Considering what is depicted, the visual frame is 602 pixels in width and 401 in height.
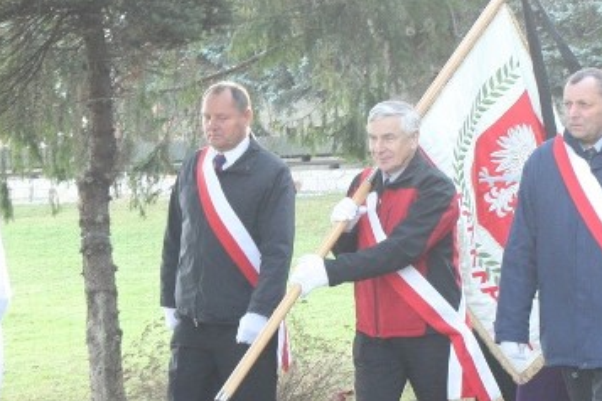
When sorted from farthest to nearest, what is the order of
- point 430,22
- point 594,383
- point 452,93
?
1. point 430,22
2. point 452,93
3. point 594,383

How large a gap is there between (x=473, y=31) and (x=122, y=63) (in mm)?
4762

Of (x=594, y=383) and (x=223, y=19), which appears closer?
(x=594, y=383)

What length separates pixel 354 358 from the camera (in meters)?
7.61

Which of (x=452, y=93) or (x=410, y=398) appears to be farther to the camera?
(x=410, y=398)

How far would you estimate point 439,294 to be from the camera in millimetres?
7407

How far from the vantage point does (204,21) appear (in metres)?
12.1

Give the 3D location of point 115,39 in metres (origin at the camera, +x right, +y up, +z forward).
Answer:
(-1.38, 1.20, 12.61)

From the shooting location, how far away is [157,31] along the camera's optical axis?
1216 centimetres

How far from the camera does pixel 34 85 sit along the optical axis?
13.5 metres

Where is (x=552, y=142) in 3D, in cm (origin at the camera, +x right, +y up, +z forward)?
(106, 25, 730)

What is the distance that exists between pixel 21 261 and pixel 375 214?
30834mm

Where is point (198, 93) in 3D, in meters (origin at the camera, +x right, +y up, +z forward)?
(-0.92, 0.96, 15.25)

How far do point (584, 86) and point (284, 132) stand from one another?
37.8ft

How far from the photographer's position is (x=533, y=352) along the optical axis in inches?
356

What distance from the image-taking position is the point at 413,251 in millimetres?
7278

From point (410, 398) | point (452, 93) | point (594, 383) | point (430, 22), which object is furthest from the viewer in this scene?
point (430, 22)

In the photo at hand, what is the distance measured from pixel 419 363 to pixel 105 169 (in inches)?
265

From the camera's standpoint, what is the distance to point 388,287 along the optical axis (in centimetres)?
738

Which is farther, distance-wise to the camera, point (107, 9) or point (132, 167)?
point (132, 167)

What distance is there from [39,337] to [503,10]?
1601cm

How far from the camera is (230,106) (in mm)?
7806

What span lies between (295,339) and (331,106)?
4340 millimetres
